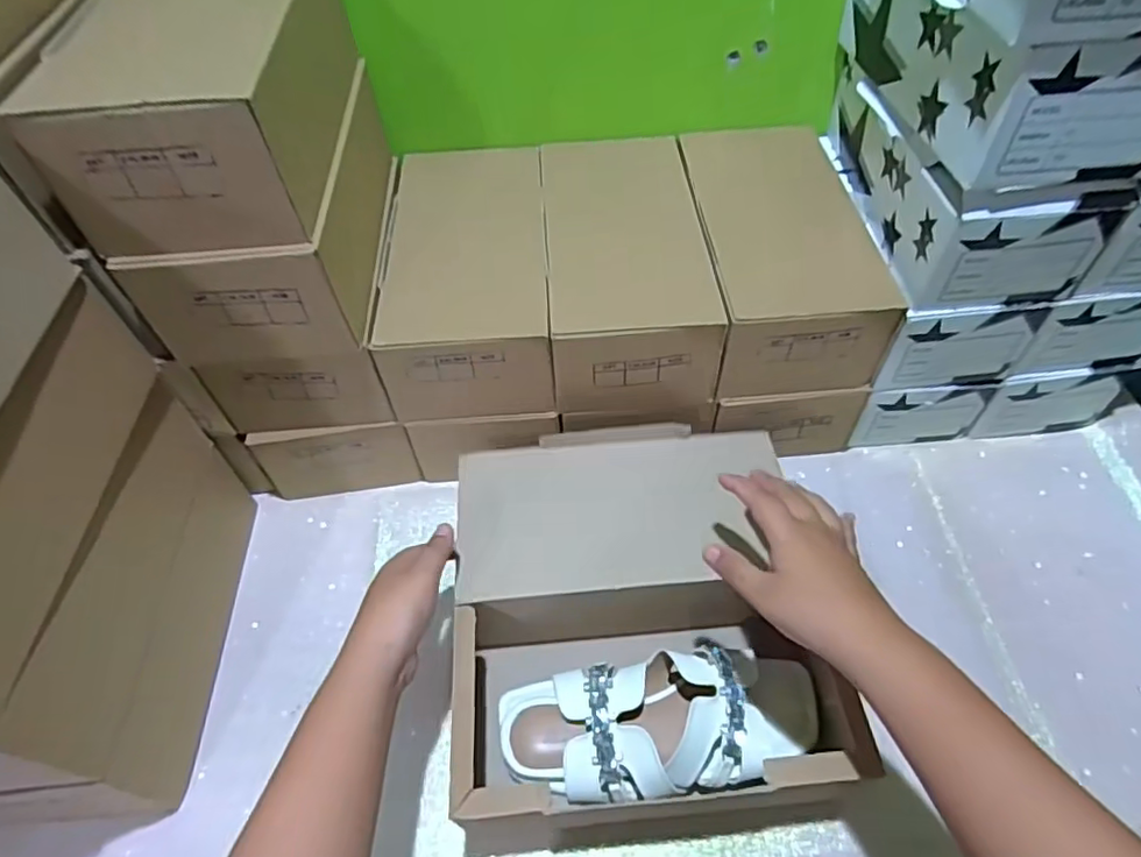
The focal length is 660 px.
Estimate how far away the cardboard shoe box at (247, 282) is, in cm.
54.5
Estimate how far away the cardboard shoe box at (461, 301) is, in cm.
61.2
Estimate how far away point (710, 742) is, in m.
0.463
